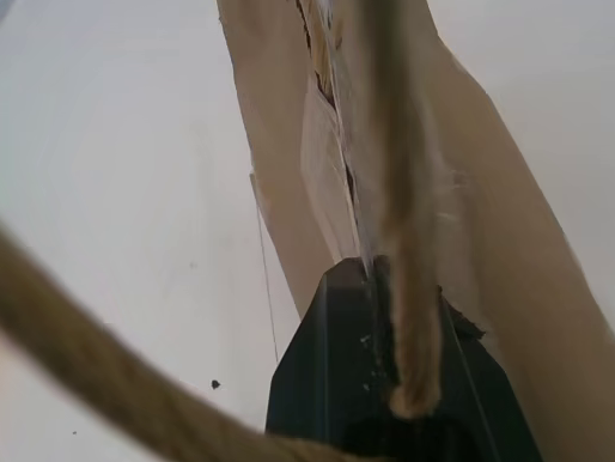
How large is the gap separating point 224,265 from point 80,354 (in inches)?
7.83

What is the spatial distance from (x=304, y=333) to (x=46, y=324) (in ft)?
0.139

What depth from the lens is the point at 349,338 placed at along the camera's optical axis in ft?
0.226

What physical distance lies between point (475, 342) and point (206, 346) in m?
0.228

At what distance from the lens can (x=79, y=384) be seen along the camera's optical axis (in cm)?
8.3

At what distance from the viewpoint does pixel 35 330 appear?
0.077 m

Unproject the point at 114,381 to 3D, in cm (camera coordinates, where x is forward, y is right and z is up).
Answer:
(8.7, -3.5, -2.7)

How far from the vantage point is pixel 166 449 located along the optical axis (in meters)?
0.089

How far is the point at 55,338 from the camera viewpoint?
79 millimetres

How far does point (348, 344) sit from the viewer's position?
0.068 m

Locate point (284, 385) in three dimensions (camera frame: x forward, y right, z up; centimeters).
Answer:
(7.1, -0.3, -2.3)

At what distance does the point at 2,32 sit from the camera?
51.8 cm

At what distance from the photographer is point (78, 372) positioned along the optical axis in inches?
3.23

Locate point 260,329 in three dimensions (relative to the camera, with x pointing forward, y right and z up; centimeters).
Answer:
(25.9, -2.5, -5.4)

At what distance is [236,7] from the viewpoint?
135 millimetres
